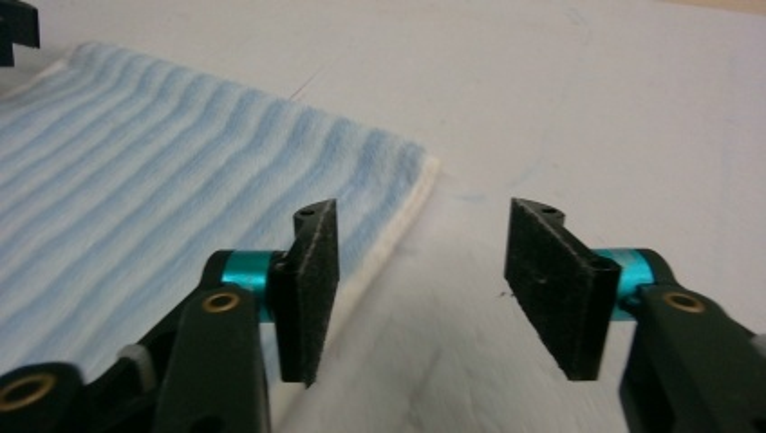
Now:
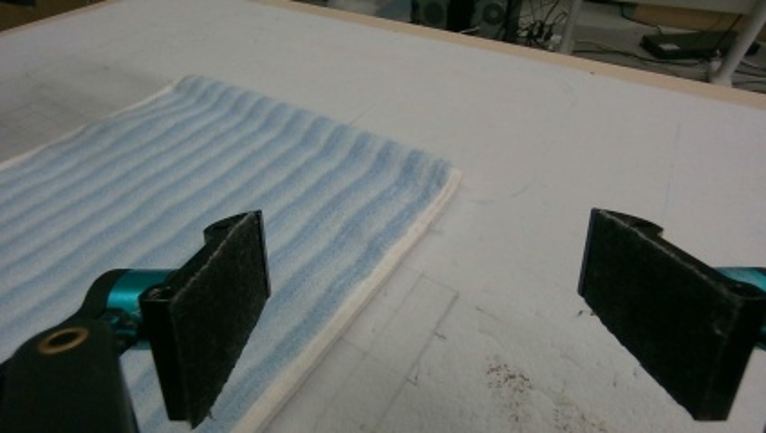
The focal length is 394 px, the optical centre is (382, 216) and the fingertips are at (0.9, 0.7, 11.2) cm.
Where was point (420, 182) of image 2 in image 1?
[383, 178]
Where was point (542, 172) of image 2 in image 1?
[550, 146]
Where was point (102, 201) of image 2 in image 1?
out of view
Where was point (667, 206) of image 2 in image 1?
[726, 183]
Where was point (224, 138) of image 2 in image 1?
[126, 130]
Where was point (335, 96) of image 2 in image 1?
[271, 59]
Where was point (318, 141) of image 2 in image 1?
[247, 127]
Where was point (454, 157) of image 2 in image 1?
[430, 135]
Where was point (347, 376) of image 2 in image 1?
out of view
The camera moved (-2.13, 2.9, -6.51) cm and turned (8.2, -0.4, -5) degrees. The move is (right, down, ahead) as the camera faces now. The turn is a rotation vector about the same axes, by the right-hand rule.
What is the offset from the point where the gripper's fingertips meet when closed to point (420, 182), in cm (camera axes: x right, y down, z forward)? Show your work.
In image 1: (383, 178)
Lens distortion: small
Corrected for the turn = (383, 178) rotated by (-8.2, 0.4, 5) degrees = (387, 235)
Disparity in y = 235 - 182 = 53 px
Pixels from centre = 235 - 216 = 19 px
Depth = (focal length × move down - pixels from centre × move ahead) / disparity = (394 × 2.9 - 19 × (-6.51)) / 53 = (1142.6 - (-123.69)) / 53 = 1266.29 / 53 = 23.9 cm
Right of the camera = (x - centre x) × depth / focal length = (420 - 382) × 23.9 / 394 = 2.3 cm
Down from the camera = (y - centre y) × depth / focal length = (182 - 216) × 23.9 / 394 = -2.1 cm
From the fingertips = (right, down, depth) - fingertips = (2.3, -2.1, 23.9) - (0.9, 0.7, 11.2) = (1.4, -2.8, 12.7) cm
Would the fingertips close on that exact spot? no
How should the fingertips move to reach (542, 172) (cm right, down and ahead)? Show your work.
In image 1: (550, 146)
Lens distortion: small
Corrected for the turn = (550, 146) rotated by (-8.2, 0.4, 5) degrees = (554, 218)
Disparity in y = 218 - 172 = 46 px
Pixels from centre = 218 - 216 = 2 px
Depth = (focal length × move down - pixels from centre × move ahead) / disparity = (394 × 2.9 - 2 × (-6.51)) / 46 = (1142.6 - (-13.02)) / 46 = 1155.62 / 46 = 25.1 cm
Right of the camera = (x - centre x) × depth / focal length = (542 - 382) × 25.1 / 394 = 10.2 cm
Down from the camera = (y - centre y) × depth / focal length = (172 - 216) × 25.1 / 394 = -2.8 cm
From the fingertips = (right, down, depth) - fingertips = (10.2, -2.8, 25.1) - (0.9, 0.7, 11.2) = (9.3, -3.5, 13.9) cm
Would the fingertips close on that exact spot? no
